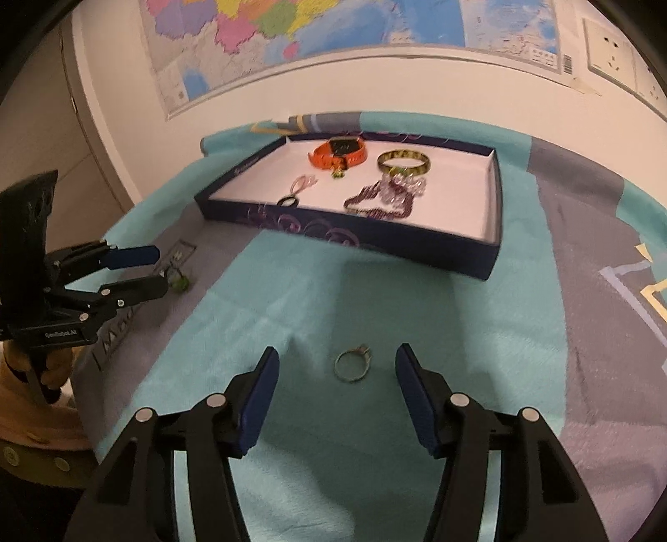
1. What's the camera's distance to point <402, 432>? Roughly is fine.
103 mm
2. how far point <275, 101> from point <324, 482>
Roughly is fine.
542 mm
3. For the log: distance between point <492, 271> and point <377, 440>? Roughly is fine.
131 mm
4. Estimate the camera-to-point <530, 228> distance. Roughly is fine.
172 mm
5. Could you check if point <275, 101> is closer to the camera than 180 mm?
no
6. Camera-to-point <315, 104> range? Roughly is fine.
357 mm
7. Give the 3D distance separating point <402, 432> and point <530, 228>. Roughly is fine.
197 mm
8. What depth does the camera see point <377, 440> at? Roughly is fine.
103 mm
